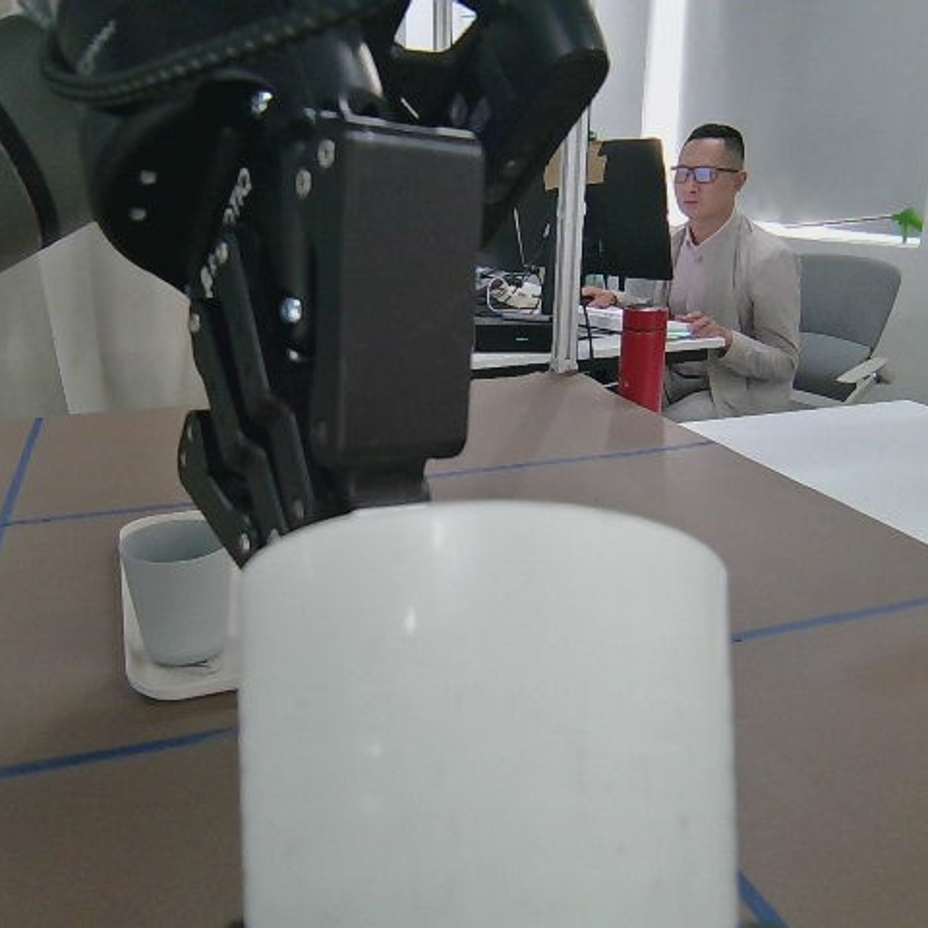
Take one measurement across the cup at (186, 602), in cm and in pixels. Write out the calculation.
Actual span ≈ 10.6 cm
Opposite edges: (168, 514), (199, 662)
Span in the image = √((199 − 168)² + (662 − 514)²) = 151 px
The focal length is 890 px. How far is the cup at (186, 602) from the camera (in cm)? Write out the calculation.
Depth = focal length × actual span / span in the image = 890 × 10.6 / 151 = 62.5 cm
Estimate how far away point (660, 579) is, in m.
0.12
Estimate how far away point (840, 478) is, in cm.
126.4
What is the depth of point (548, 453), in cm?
105.6
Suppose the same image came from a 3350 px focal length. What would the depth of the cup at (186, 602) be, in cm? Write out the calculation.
Depth = focal length × actual span / span in the image = 3350 × 10.6 / 151 = 235.2 cm
